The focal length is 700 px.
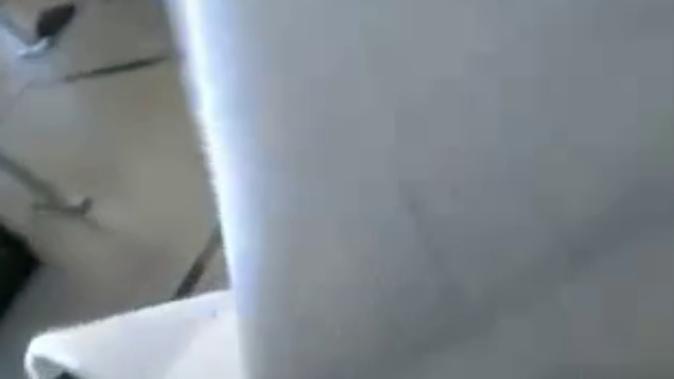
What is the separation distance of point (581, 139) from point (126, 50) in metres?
4.083

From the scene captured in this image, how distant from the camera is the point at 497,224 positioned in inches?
3.06

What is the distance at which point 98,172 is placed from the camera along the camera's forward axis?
312.8 cm

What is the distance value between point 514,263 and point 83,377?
0.050 meters

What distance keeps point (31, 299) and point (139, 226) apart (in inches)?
25.88

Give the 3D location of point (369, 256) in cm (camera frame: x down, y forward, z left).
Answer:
(0.7, 7.7, -0.3)

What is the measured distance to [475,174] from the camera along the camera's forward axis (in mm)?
76

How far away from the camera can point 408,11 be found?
7.2 centimetres

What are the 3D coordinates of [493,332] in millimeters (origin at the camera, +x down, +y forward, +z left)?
(17, 84, -18)

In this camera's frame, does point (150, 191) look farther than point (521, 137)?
Yes

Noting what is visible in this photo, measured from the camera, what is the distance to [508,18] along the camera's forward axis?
7.3 cm

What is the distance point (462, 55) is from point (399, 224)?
1.8 centimetres

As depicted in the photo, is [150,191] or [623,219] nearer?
[623,219]

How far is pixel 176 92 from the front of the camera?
10.302 feet

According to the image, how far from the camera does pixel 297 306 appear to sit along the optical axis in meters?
0.078

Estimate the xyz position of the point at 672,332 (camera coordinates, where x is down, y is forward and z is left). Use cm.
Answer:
(1.7, 8.9, -3.9)

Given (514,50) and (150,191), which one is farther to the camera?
(150,191)

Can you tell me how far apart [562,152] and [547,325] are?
0.021 meters

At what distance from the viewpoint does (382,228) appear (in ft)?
0.250

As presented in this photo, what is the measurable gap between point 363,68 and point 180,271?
2.202m

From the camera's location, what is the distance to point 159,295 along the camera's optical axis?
2.200m
